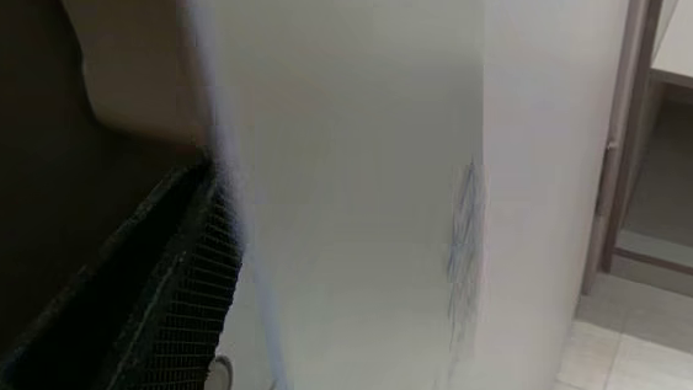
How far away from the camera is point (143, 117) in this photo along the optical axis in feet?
0.346

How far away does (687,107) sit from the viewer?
1.490 meters

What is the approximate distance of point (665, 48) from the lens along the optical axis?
109.9 cm

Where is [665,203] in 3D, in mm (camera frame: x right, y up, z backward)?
(552, -15, -1329)

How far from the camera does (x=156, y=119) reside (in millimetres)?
105

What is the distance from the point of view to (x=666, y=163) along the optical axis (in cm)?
139.7

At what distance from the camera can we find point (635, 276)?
1277 mm

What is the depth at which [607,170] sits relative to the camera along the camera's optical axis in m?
1.095

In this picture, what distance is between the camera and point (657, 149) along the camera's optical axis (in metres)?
1.421

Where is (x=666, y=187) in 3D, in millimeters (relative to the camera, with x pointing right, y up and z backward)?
(566, 14, -1358)

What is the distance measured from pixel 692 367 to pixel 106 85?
1218 mm

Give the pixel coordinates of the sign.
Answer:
(344, 137)
